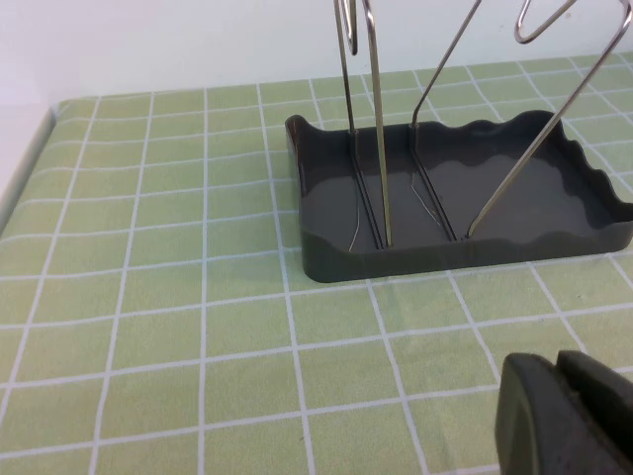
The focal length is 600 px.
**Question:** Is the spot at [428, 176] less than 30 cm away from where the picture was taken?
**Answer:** no

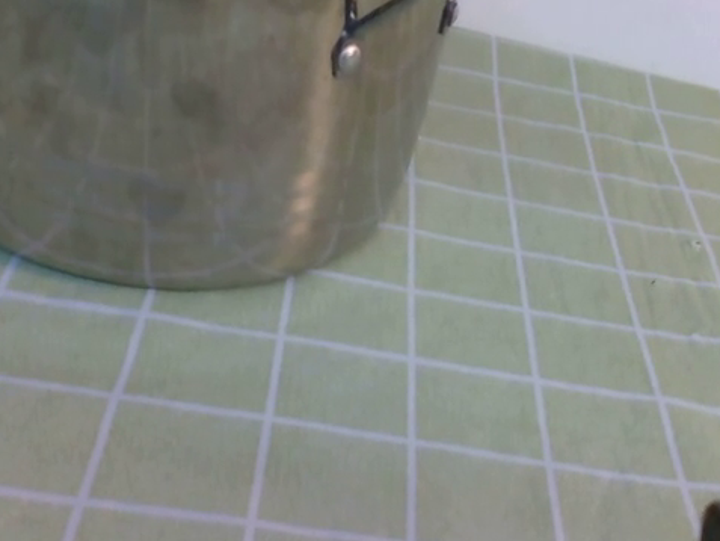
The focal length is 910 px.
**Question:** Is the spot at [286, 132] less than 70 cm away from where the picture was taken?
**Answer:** yes

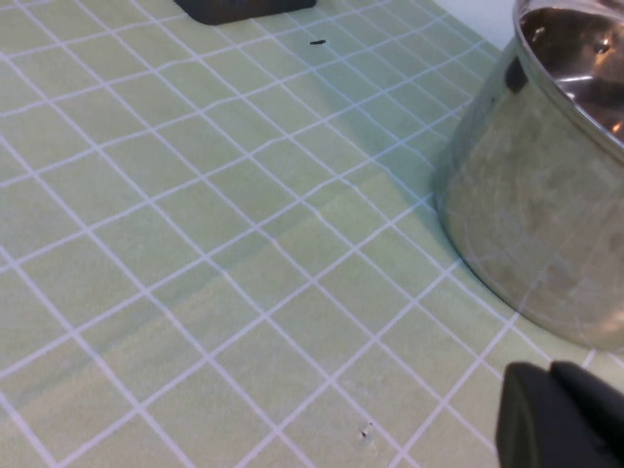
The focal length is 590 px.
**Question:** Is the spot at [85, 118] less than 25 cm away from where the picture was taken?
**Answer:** no

